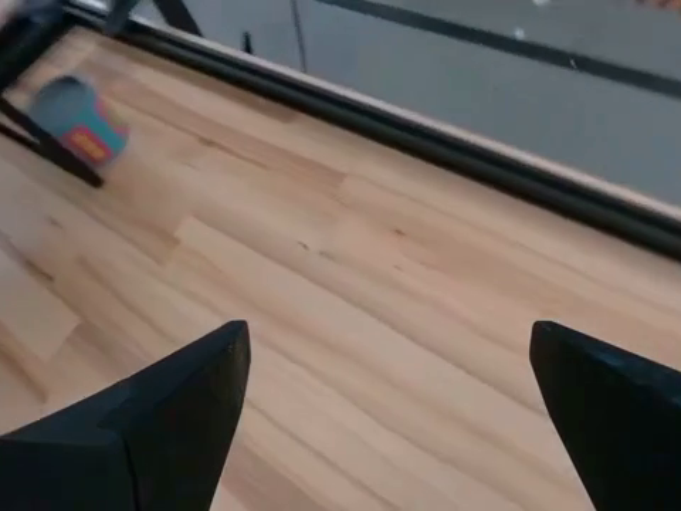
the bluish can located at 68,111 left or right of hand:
left
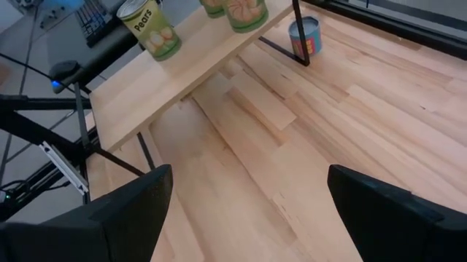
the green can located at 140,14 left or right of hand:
left
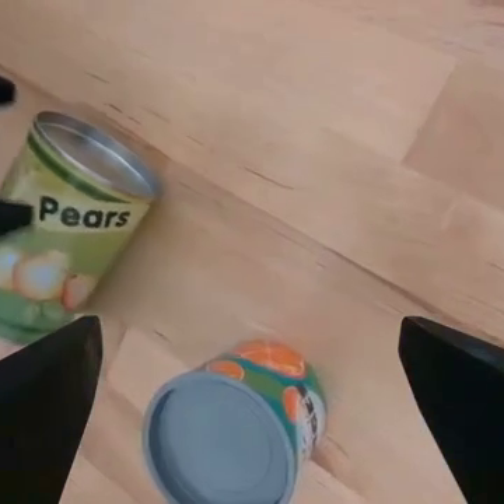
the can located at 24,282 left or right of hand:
left
